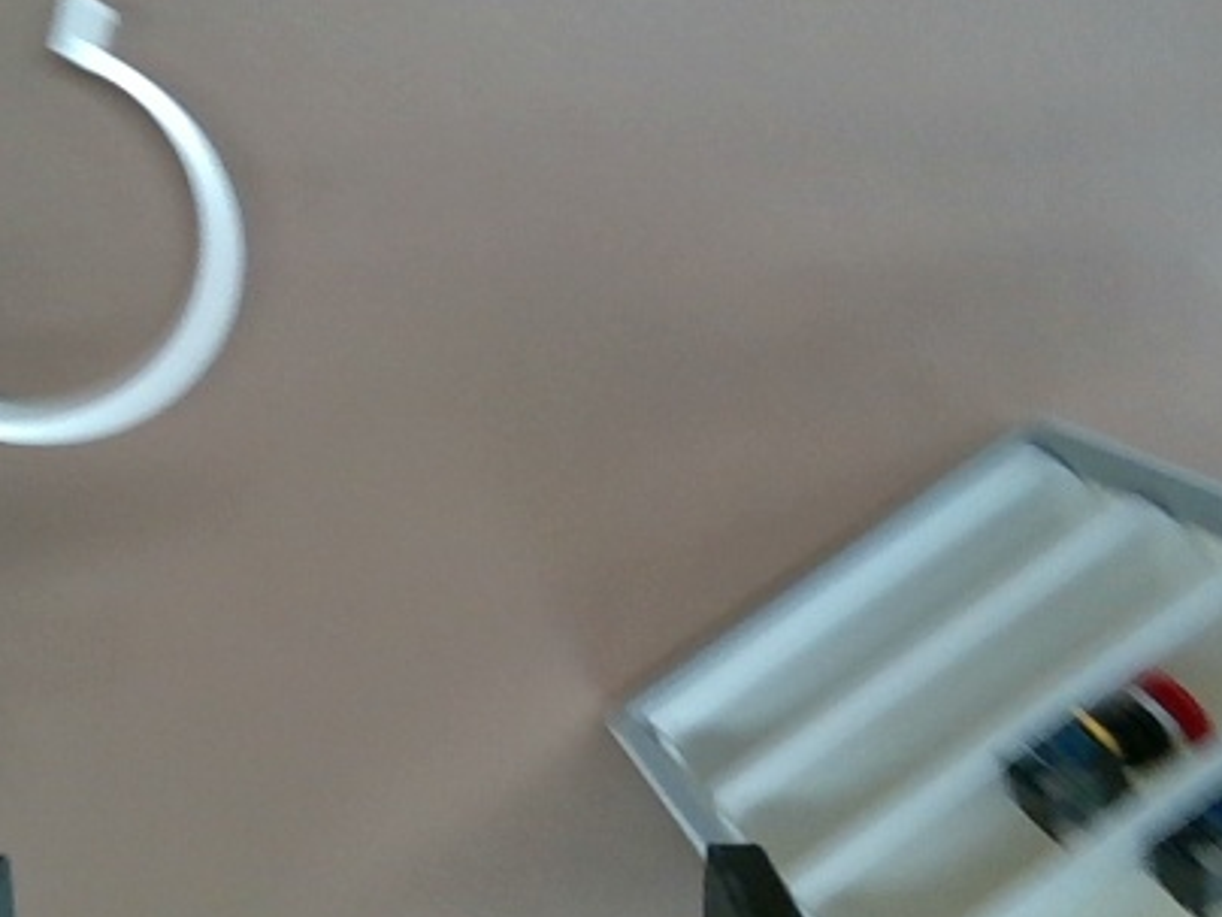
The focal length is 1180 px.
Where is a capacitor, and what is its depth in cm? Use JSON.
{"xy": [1078, 767], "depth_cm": 46.9}
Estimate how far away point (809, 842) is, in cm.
54.4
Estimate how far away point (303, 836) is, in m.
0.60
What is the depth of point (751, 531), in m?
0.61
